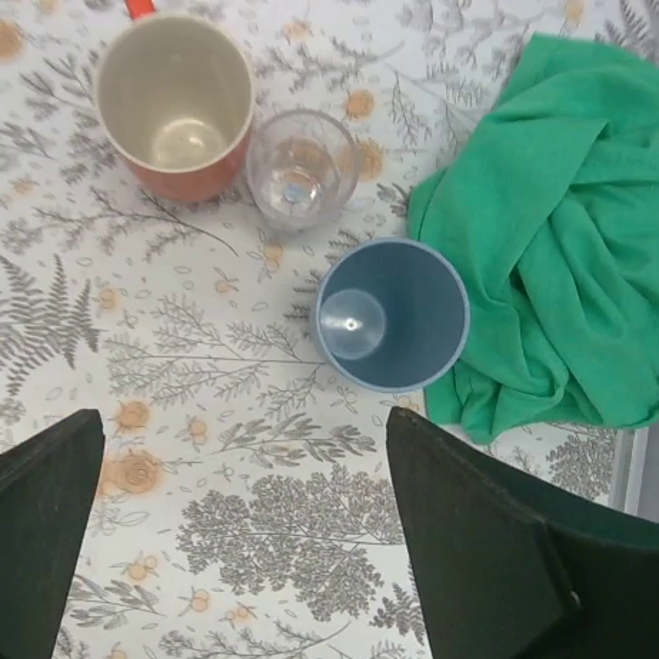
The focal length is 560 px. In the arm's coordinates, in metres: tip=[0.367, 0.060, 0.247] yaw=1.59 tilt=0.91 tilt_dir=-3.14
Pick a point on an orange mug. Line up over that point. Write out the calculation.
Orange mug: at (173, 86)
Where the gripper would land: (242, 389)
Gap right in the picture ≈ -0.041 m
Gap up in the picture ≈ 0.177 m
Picture right, in the arm's axes = (cos(yaw), sin(yaw)) = (cos(1.59), sin(1.59)) = (-0.019, 1.000)
Picture up, in the arm's axes = (-sin(yaw), cos(yaw)) = (-1.000, -0.019)
Move = gap right × picture right + gap up × picture up = -0.041 × (-0.019, 1.000) + 0.177 × (-1.000, -0.019) = (-0.176, -0.044) m
Goal = tip + move = (0.367, 0.060) + (-0.176, -0.044) = (0.191, 0.016) m
Length of the move = √((-0.176)² + (-0.044)²) = 0.181 m
Lined up already (within 0.02 m)? 0.181 ≥ 0.02, so no
